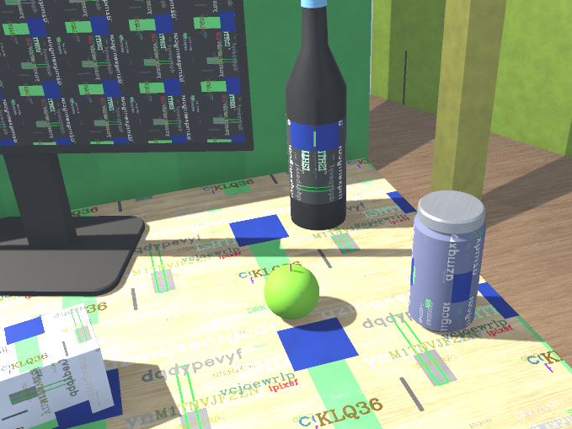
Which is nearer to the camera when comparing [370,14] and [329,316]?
[329,316]

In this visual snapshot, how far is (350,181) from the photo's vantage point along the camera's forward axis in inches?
37.76

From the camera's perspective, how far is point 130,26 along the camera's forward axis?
2.150ft

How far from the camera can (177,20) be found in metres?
0.649

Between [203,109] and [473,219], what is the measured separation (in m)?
0.309

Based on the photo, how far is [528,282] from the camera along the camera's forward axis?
2.254 meters

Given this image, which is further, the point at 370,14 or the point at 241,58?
the point at 370,14

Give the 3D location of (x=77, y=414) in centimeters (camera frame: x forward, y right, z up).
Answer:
(58.0, -19.0, -18.2)

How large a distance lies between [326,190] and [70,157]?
0.370 m

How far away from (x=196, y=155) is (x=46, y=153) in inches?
10.16

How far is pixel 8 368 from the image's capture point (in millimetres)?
540

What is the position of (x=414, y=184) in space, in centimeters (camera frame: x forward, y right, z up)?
(291.3, 58.9, 13.9)

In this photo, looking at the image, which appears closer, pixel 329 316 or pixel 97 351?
pixel 97 351

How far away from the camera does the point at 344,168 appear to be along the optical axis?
2.692ft

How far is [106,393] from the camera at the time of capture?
585 millimetres

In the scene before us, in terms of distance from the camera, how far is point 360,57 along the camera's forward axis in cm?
95.4

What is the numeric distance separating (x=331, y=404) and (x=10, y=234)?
20.07 inches
